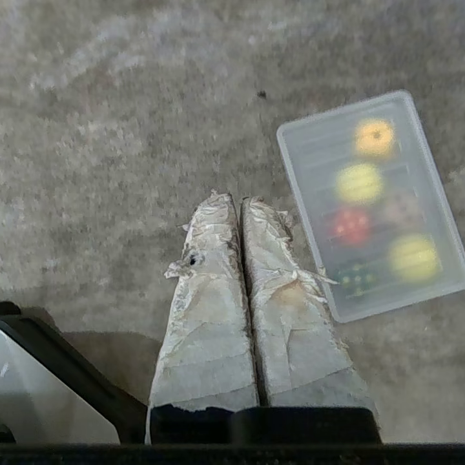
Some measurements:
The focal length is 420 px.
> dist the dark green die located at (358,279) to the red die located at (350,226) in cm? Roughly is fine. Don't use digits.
Seven centimetres.
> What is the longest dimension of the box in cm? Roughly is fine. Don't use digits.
Twenty-eight centimetres.
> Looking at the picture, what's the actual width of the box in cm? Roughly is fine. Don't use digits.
Nineteen centimetres.
